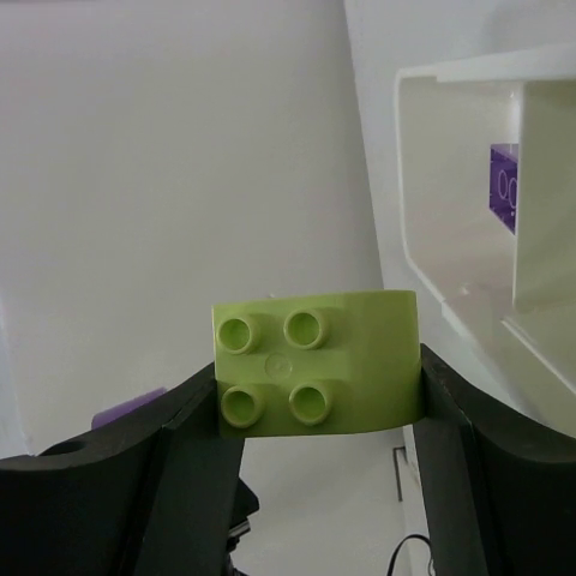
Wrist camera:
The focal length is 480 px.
Please work out how wide the green brick at 312,365 is.
I'd say 3.1 centimetres.
Which is the more faraway one, the purple brick at 504,155 or the green brick at 312,365?
The purple brick.
How long is the green brick at 312,365 in reality?
It's 4.9 centimetres long.
